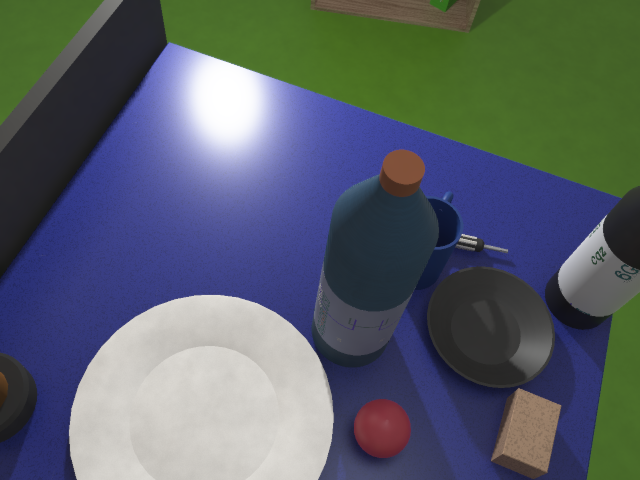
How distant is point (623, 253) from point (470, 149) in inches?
11.74

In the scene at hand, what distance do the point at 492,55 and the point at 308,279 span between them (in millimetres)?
1693

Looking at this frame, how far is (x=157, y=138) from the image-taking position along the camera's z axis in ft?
2.73

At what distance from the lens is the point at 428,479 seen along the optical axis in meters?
0.65

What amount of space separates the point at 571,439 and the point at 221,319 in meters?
0.40

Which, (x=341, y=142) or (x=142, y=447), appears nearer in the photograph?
(x=142, y=447)

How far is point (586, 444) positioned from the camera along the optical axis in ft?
2.24

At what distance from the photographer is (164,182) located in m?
0.80

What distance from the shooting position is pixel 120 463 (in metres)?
0.63

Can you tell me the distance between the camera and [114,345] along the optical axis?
68.0 cm

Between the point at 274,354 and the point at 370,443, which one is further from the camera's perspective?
the point at 274,354

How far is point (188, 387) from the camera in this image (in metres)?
0.68

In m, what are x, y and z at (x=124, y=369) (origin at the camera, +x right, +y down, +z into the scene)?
(-0.203, 0.135, 0.672)

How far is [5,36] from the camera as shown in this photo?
80.88 inches

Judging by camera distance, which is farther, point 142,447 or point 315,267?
point 315,267

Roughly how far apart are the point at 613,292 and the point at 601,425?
42.63 inches

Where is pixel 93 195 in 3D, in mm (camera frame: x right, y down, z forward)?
(-275, -54, 784)
